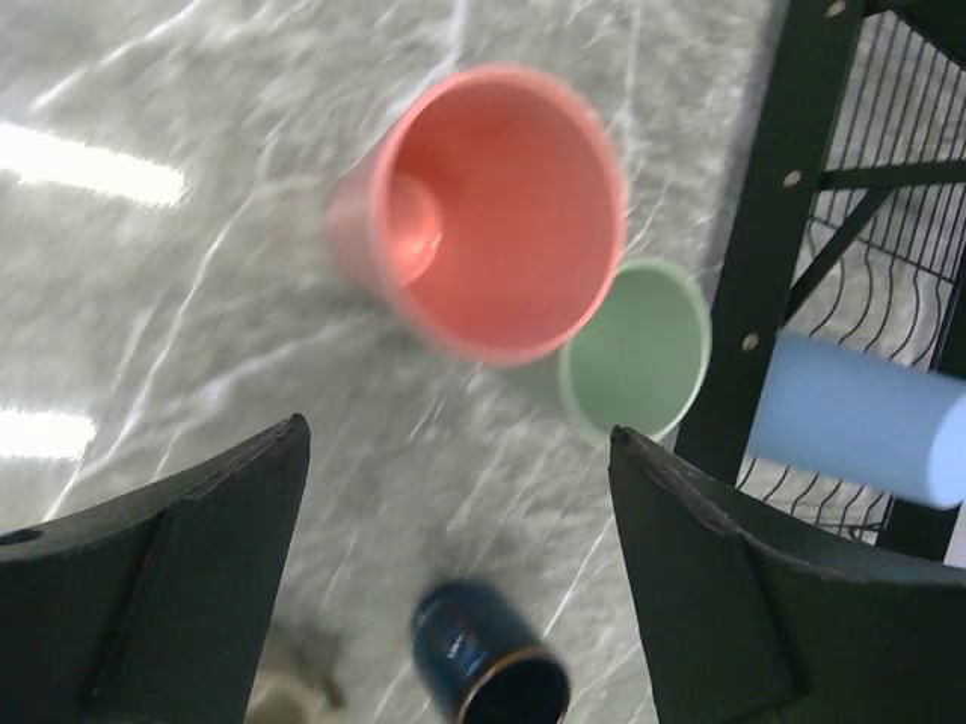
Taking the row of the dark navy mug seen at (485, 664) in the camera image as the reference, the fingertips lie above it.
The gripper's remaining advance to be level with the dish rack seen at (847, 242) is 16.6 centimetres.
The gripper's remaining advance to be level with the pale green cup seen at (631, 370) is 9.6 centimetres.
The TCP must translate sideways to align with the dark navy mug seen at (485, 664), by 0.8 centimetres right.
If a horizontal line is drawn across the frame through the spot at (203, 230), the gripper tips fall below it.
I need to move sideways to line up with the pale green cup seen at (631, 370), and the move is 7.6 centimetres right.
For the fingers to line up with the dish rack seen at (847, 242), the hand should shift 19.6 centimetres right.
